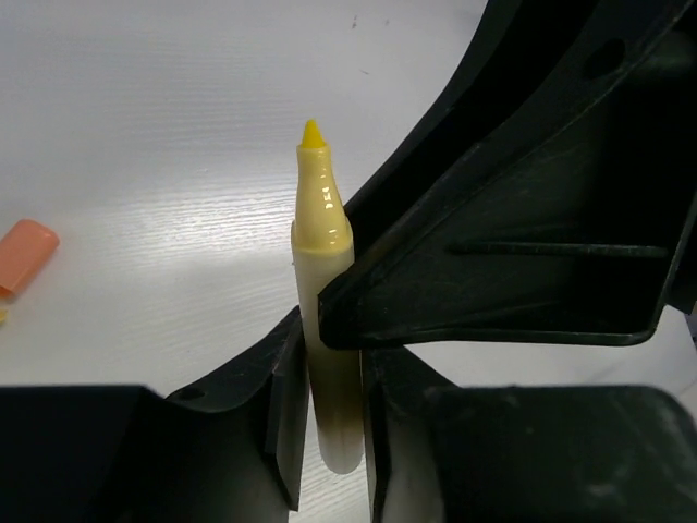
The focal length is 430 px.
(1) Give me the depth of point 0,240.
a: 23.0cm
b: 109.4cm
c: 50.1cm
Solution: a
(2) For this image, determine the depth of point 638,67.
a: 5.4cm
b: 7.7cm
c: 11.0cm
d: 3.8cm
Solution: b
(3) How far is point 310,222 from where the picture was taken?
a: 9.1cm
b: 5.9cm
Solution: a
